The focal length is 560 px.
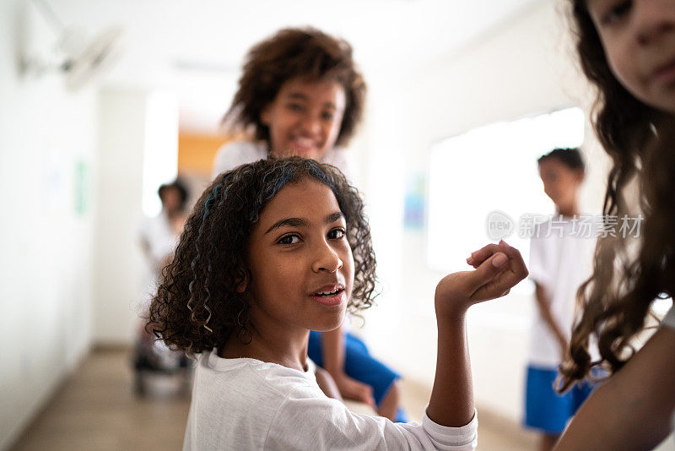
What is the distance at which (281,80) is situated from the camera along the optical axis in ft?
4.51

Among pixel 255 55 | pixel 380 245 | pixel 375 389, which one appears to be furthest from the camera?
pixel 380 245

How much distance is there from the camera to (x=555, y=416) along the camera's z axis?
2.27 m

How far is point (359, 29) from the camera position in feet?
15.0

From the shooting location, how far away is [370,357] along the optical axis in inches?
50.6

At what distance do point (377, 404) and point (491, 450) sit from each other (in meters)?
1.82

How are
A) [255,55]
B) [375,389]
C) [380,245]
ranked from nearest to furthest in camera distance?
[375,389], [255,55], [380,245]

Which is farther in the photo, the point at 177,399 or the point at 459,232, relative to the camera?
the point at 177,399

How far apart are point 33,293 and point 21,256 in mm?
499

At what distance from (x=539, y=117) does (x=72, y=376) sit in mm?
5140

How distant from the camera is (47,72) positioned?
3818mm

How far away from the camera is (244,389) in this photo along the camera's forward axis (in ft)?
2.41

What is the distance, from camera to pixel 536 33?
3.21 m

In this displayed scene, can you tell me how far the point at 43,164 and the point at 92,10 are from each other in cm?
143

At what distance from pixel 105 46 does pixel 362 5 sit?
5.99 feet

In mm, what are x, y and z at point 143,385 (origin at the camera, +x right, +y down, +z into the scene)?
(-1660, 1371, 4809)

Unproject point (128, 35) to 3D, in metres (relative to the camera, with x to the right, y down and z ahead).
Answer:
(-1.81, -1.65, 4.87)

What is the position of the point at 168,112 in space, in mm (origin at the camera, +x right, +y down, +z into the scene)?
(-2245, -1495, 7441)

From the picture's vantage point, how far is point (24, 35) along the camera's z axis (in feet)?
10.8

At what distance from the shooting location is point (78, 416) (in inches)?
162

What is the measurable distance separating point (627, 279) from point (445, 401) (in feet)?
0.88

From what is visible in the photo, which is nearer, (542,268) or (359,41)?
(542,268)

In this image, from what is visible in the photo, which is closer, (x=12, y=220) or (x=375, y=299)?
(x=375, y=299)
